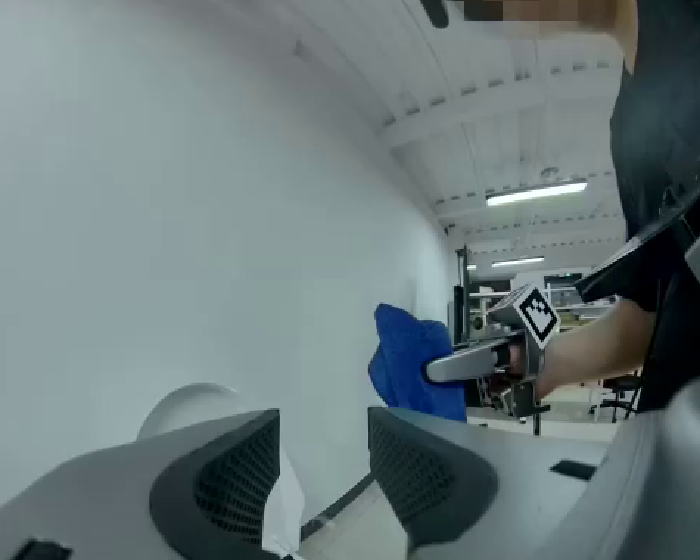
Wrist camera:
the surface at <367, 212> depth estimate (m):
1.4
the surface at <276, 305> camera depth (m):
0.7
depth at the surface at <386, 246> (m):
1.5
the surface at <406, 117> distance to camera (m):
1.8
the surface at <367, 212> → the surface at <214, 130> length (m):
1.0
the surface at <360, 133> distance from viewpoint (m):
1.5
